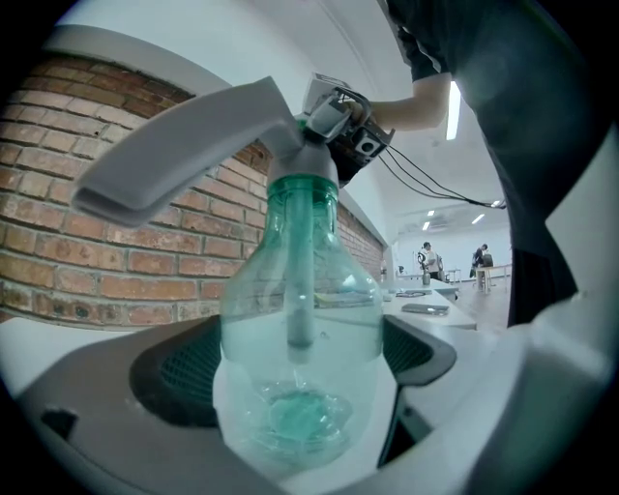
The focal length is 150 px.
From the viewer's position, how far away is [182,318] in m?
0.262

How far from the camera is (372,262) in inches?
75.07

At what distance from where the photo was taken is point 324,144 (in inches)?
4.60

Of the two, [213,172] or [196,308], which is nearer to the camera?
[196,308]

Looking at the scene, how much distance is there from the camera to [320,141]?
11.3 centimetres

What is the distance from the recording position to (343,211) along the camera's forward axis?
1183 millimetres

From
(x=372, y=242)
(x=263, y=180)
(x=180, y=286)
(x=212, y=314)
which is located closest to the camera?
(x=180, y=286)

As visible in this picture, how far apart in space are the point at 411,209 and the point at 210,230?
12.330 ft

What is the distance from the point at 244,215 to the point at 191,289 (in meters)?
0.270

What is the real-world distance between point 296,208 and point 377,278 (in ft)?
7.595

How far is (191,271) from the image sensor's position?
0.995 feet

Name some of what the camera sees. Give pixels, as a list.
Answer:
- bottle [300,329]

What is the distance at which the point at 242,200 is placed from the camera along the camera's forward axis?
1.466ft

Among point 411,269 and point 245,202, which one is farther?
point 411,269

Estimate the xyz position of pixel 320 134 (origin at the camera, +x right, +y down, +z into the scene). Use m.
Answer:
(0.011, -0.097, 0.108)

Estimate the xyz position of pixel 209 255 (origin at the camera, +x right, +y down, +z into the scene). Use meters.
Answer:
(-0.261, 0.023, 0.346)

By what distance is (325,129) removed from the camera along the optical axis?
0.353 feet

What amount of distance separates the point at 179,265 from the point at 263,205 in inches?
13.47
